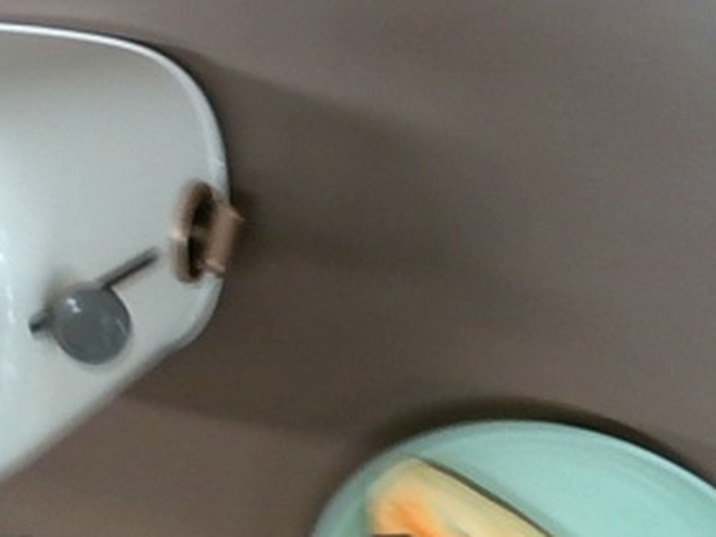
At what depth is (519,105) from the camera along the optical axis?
36.8 cm

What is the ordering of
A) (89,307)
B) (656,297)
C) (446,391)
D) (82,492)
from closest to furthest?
(89,307), (656,297), (446,391), (82,492)

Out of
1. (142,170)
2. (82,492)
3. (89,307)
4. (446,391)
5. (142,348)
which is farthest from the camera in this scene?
(82,492)

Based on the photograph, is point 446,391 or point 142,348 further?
point 446,391

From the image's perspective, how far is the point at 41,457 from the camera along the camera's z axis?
18.63 inches

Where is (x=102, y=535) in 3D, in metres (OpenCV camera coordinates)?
(-0.126, 0.131, 0.476)

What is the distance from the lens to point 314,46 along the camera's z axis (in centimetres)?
38.0

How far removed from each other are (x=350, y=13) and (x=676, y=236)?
14.7 centimetres

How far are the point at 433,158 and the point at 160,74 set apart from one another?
111 millimetres

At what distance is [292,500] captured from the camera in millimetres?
442

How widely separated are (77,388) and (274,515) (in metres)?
0.168

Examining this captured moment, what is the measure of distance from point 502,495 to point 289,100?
181mm

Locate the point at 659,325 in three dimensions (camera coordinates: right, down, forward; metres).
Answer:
(0.112, 0.021, 0.378)

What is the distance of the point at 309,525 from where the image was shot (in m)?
0.443

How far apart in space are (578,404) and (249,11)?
0.663 ft

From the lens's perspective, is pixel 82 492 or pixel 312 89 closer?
pixel 312 89

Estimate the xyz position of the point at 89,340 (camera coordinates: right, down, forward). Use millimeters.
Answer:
(-76, 20, 272)

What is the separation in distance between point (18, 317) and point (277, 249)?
0.506 ft

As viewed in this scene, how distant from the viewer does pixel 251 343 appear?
42.5 cm

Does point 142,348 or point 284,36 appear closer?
point 142,348

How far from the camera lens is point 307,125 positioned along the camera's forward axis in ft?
1.280

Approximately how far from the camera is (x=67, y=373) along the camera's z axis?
0.957ft

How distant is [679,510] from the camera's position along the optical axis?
15.27 inches
